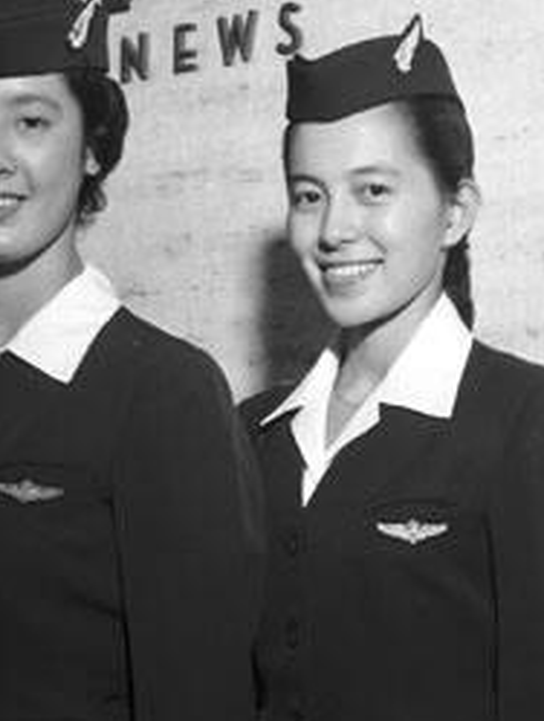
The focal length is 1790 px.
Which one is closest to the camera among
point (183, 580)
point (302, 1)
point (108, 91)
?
point (183, 580)

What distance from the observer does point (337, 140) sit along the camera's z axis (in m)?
1.93

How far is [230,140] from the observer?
267cm

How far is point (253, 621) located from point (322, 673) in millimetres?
121

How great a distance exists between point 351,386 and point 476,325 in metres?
0.45

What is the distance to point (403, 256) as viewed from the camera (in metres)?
1.92

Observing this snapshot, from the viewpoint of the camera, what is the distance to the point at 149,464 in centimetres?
176

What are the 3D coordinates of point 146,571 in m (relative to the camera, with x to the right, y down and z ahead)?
(-0.12, 0.20, 1.72)

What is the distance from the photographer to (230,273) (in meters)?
2.67

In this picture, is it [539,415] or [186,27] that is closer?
[539,415]

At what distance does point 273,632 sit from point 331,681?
0.09 m

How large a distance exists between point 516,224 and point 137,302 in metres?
0.68

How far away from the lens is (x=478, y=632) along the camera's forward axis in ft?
5.86

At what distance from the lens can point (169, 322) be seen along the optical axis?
108 inches

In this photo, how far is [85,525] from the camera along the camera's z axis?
1.79m

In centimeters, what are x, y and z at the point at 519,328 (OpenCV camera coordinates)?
(32, -4, 236)

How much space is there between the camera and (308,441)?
1969mm

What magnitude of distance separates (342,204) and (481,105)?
0.55 metres

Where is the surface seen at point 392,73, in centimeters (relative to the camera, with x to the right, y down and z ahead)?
(13, -30, 193)

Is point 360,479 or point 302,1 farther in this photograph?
point 302,1

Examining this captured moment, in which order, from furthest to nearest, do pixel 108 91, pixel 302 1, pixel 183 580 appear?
1. pixel 302 1
2. pixel 108 91
3. pixel 183 580

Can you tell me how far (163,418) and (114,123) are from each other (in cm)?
41
